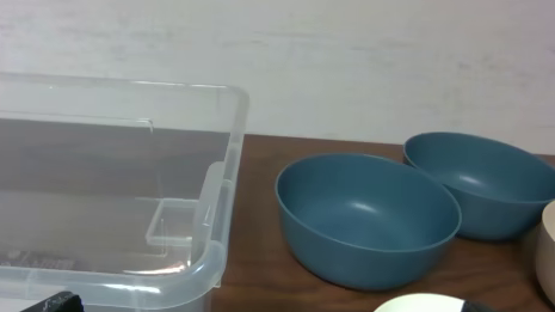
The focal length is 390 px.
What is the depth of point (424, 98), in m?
0.574
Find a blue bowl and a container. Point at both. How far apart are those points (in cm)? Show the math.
Blue bowl: at (370, 214), depth ~ 42.7 cm
Container: at (62, 178), depth ~ 41.9 cm
Difference in the image plane ~ 33.9 cm
Depth difference = 42.7 - 41.9 = 0.8 cm
Distance = sqrt(difference in the image plane**2 + depth difference**2) = sqrt(33.9**2 + 0.8**2) = 33.9 cm
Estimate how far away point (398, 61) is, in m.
0.548
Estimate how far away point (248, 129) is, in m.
0.606
